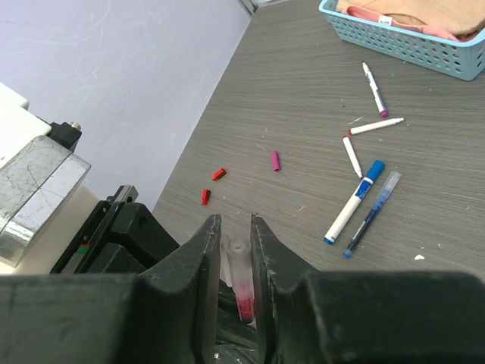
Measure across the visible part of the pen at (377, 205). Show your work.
Actual span ≈ 13.9 cm
Opposite edges: (347, 257), (397, 172)
Span in pixels = √((397 - 347)² + (257 - 172)²) = 99 px
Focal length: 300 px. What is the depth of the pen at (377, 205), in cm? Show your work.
Depth = focal length · actual span / span in pixels = 300 · 13.9 / 99 = 42.1 cm
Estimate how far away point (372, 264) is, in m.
0.40
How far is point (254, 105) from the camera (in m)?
0.67
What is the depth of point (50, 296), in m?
0.03
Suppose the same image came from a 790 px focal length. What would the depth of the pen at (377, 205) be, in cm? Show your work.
Depth = focal length · actual span / span in pixels = 790 · 13.9 / 99 = 110.9 cm
